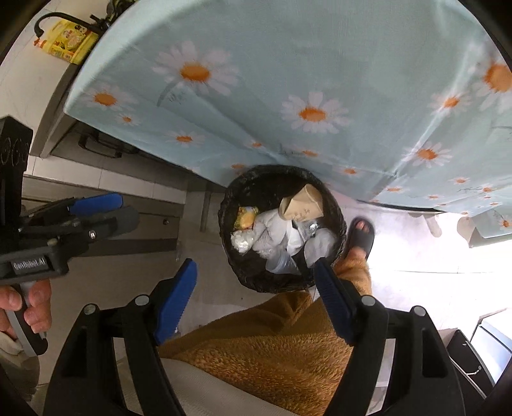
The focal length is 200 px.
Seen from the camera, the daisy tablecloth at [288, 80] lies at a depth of 4.2 inches.
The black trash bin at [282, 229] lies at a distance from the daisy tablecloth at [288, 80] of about 13.2 inches.
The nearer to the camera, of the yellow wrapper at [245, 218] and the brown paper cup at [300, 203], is the brown paper cup.
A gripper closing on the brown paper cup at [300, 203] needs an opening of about 3.6 inches.
